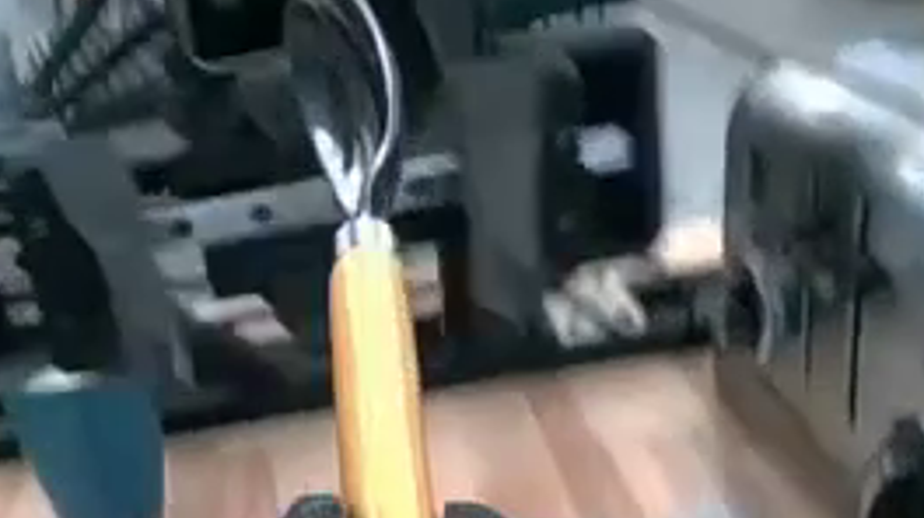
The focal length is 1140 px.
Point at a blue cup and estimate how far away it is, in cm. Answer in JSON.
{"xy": [85, 418], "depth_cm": 56.1}
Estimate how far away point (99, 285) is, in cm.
28.3
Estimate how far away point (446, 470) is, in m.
0.619
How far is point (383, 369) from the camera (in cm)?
11.2
